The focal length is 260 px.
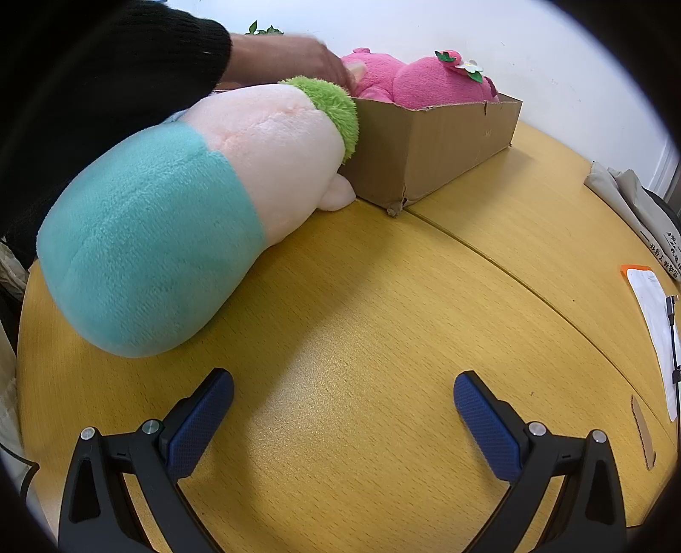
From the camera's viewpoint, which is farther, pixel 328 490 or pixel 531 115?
pixel 531 115

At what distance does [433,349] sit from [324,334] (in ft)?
0.186

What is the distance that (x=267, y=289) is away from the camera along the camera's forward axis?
15.0 centimetres

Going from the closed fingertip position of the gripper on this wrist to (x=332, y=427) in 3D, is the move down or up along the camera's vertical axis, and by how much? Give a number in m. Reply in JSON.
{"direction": "down", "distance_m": 0.023}

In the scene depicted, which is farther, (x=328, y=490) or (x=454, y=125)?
(x=454, y=125)

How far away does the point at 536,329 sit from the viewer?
0.431ft

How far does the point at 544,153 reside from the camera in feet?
1.154

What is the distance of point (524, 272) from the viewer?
15.9cm

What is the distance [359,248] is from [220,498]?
164 millimetres

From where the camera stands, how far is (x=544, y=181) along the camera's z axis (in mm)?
261

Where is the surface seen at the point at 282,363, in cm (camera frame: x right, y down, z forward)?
(-2.9, 3.5, 12.4)

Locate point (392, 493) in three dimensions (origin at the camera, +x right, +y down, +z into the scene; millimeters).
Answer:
(22, 86, 87)

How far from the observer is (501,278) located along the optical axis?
15.5cm

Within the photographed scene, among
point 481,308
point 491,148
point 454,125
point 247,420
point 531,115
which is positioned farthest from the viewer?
point 531,115

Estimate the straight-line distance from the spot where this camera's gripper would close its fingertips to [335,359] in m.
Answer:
0.007

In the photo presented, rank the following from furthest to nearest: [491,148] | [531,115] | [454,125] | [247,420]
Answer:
[531,115], [491,148], [454,125], [247,420]

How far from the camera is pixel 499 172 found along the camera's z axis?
0.253m

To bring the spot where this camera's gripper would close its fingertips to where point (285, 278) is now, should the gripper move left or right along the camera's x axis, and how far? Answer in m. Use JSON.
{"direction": "left", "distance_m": 0.035}

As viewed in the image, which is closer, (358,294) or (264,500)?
(264,500)

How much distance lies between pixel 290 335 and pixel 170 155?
0.103m

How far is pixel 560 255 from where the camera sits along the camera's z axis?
172 millimetres

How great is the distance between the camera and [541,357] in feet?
0.394

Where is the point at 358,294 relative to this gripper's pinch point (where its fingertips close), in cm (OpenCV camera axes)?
(0.8, -3.5, 1.9)

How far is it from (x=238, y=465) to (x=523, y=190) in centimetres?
35.0

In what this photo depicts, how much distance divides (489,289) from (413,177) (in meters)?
0.095

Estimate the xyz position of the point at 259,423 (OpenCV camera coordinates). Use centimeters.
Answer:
(-3.8, 6.0, 10.6)

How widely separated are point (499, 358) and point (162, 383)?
0.608 feet
